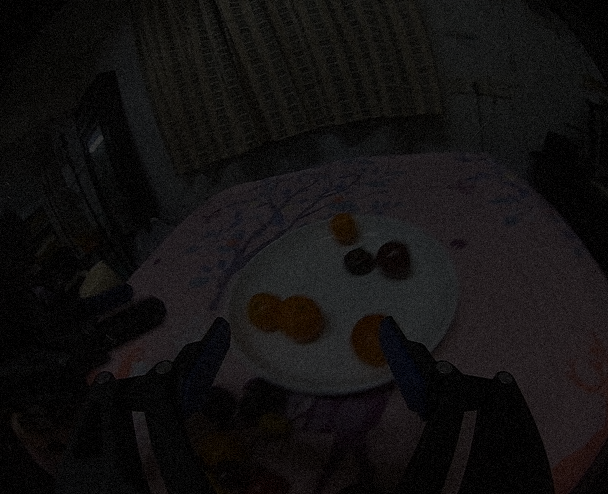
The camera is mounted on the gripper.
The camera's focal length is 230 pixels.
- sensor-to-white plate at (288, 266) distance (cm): 32.5
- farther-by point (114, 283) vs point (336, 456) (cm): 16.2
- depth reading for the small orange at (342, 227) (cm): 31.1
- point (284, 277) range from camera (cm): 31.2
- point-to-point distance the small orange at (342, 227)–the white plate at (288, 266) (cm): 9.2
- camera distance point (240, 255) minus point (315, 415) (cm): 23.3
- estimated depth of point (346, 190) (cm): 47.5
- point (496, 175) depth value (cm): 36.0
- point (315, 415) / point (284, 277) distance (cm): 18.6
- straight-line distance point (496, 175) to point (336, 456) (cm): 56.3
